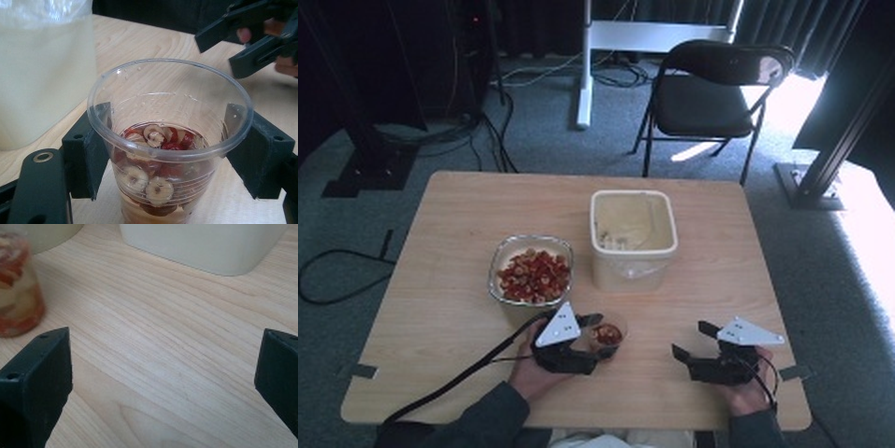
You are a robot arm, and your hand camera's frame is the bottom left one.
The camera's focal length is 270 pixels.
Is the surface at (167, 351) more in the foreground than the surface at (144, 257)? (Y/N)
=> Y
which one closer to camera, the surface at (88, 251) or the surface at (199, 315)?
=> the surface at (199, 315)
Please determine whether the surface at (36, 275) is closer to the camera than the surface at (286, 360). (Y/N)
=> N
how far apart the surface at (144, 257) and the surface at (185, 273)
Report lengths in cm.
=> ~4.6 cm
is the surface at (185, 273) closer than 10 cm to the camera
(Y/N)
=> N
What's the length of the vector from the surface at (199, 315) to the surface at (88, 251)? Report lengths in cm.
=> ~14.1 cm
